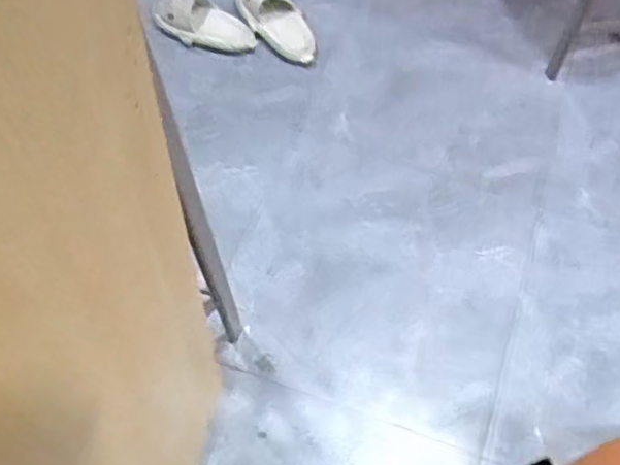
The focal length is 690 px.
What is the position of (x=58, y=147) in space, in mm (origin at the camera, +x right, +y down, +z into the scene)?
(-153, -52, 424)

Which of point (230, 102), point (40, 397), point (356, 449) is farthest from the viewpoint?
point (230, 102)

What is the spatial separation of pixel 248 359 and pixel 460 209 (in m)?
0.577

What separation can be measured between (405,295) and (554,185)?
45.1cm

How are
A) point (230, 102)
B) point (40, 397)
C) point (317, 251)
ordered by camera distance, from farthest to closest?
point (230, 102) → point (317, 251) → point (40, 397)

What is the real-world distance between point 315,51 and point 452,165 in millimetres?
466

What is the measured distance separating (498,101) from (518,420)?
2.596 ft

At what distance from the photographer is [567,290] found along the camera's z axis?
1.445m

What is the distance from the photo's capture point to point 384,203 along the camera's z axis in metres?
1.545

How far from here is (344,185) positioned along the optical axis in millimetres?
1565

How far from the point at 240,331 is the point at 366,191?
432 mm

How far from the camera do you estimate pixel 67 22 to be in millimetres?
398

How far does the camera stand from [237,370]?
1348 mm

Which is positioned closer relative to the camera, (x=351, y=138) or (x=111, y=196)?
(x=111, y=196)

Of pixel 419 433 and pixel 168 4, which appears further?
pixel 168 4

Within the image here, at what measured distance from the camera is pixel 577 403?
4.363 feet

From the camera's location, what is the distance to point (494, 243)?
150.5cm

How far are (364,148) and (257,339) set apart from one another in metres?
0.531

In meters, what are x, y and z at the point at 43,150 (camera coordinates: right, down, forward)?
(-0.155, -0.048, 0.405)

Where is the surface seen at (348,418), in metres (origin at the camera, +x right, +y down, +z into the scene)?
(0.073, 0.353, 1.320)

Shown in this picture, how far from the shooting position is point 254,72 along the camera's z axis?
1696mm

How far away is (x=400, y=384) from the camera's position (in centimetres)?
135.0
